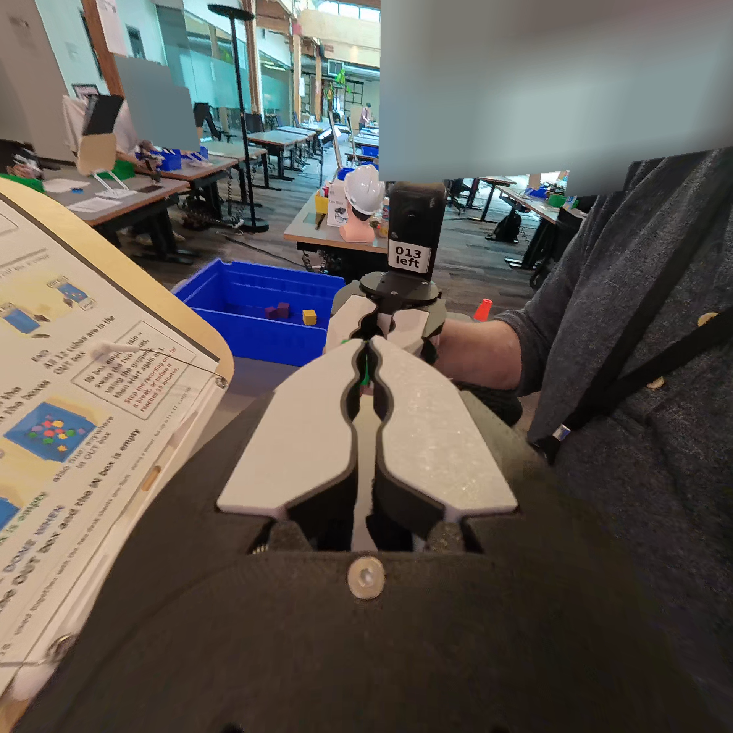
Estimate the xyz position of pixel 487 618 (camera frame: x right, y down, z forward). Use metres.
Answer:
(0.018, 0.036, 0.045)

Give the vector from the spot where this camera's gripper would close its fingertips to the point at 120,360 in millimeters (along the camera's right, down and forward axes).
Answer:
(-197, 6, 103)

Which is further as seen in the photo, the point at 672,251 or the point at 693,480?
the point at 672,251

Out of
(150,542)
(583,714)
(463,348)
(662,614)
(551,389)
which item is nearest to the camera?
(583,714)

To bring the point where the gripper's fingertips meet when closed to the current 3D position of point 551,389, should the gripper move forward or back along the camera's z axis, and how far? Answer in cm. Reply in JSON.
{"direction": "forward", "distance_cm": 17.5}

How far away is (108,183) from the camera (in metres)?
2.244

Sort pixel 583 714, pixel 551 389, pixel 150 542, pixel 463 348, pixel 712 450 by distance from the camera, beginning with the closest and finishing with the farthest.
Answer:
1. pixel 583 714
2. pixel 150 542
3. pixel 712 450
4. pixel 551 389
5. pixel 463 348

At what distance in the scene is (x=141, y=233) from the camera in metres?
3.379

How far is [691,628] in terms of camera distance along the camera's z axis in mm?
192

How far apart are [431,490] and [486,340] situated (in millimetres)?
382

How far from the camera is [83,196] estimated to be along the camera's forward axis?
1.989 m

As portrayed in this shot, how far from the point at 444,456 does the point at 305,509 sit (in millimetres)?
34

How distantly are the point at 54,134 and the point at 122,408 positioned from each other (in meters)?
7.565

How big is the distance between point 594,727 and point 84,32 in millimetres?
8229

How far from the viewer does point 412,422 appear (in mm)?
83

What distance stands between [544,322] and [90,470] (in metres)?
0.489

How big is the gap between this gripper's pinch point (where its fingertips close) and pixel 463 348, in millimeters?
290

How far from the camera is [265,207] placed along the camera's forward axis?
4.825m

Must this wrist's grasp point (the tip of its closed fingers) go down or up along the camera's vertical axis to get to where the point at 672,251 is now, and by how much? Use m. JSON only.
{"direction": "up", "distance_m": 0.072}

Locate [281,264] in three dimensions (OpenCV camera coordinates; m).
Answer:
(-0.902, -1.086, 3.281)

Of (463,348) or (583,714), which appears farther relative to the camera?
(463,348)

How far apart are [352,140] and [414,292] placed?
17.857ft

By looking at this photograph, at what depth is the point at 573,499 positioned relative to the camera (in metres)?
0.064

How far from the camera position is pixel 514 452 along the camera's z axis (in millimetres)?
75

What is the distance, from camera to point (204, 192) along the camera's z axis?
377.3cm

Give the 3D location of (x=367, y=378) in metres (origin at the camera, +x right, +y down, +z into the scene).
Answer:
(0.000, 0.006, 0.154)

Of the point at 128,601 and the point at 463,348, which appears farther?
the point at 463,348
